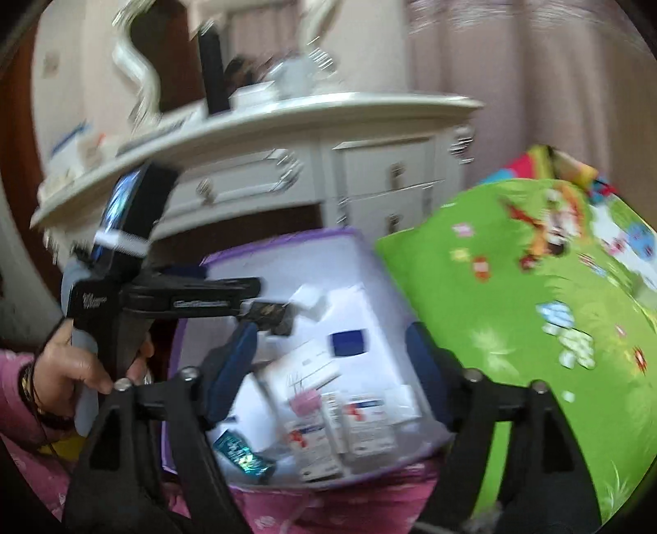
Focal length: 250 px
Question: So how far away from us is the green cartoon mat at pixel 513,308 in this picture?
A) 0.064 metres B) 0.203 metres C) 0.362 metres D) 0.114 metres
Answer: B

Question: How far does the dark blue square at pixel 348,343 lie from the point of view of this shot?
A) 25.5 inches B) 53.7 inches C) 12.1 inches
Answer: C

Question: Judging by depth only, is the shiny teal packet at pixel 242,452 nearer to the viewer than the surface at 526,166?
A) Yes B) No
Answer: A

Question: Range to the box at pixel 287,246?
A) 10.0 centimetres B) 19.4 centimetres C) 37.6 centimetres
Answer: C

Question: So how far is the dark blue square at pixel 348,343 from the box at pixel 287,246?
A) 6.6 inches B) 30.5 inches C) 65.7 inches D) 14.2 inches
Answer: A

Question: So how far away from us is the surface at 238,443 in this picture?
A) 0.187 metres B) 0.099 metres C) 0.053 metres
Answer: A

